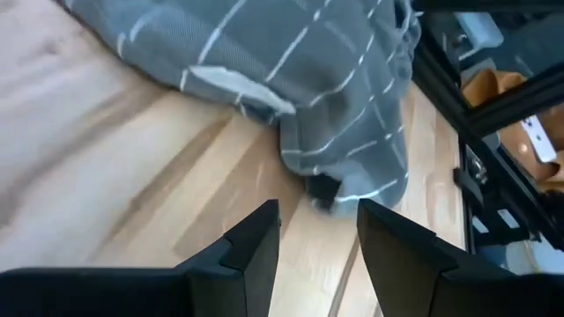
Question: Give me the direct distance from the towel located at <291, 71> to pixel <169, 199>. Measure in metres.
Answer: ~0.086 metres

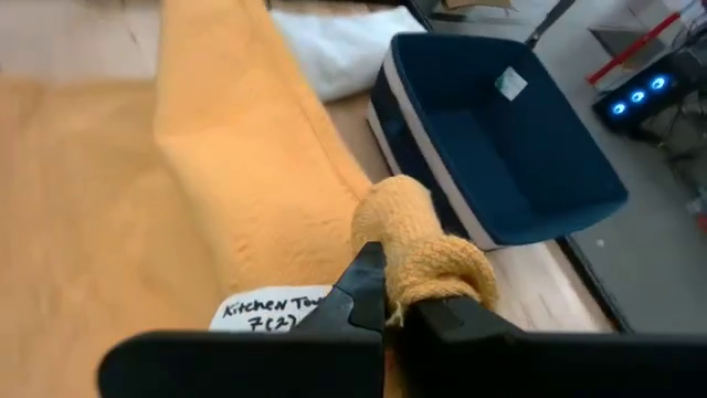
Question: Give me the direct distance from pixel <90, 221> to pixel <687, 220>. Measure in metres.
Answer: ~3.272 metres

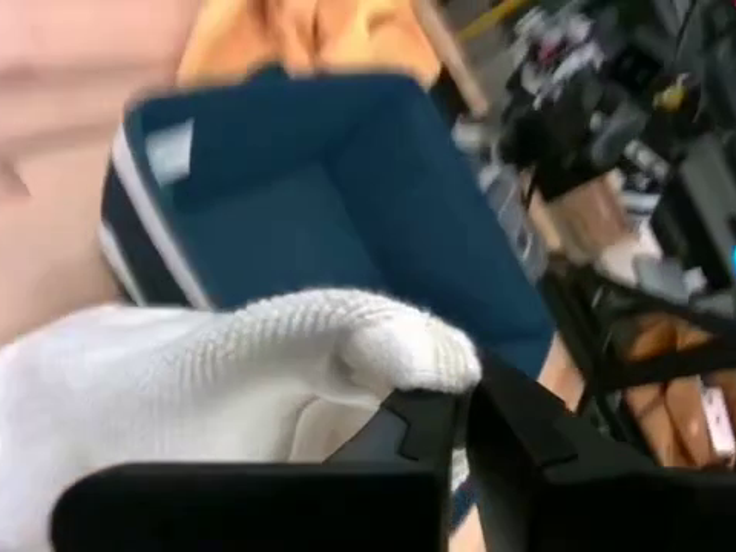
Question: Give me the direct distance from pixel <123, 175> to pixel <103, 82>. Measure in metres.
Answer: ~0.179 metres

